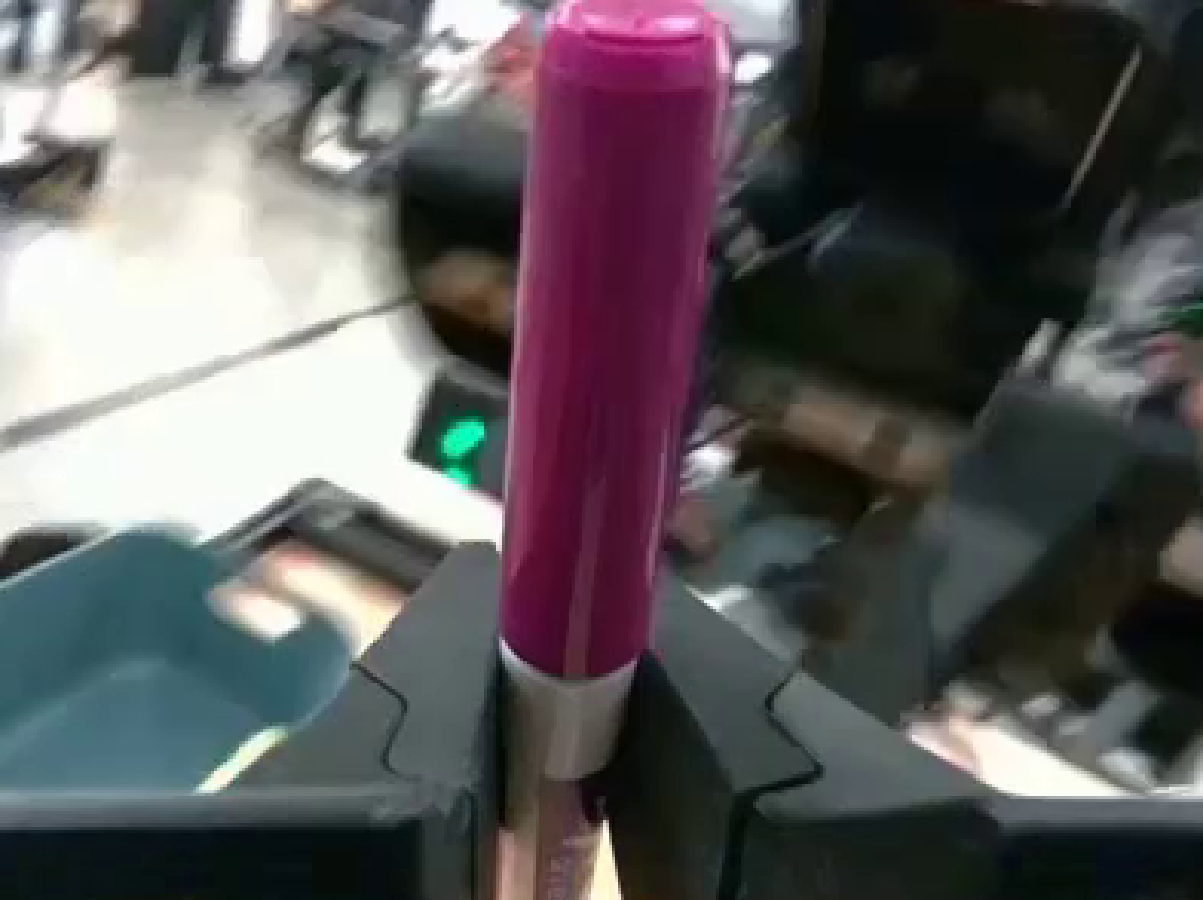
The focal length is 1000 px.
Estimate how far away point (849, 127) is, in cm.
16.3
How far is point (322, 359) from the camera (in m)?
3.581
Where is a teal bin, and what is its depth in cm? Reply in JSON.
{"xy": [81, 681], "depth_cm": 49.2}
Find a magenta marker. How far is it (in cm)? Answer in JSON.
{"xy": [632, 81], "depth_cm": 5.5}
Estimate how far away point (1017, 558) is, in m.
0.142
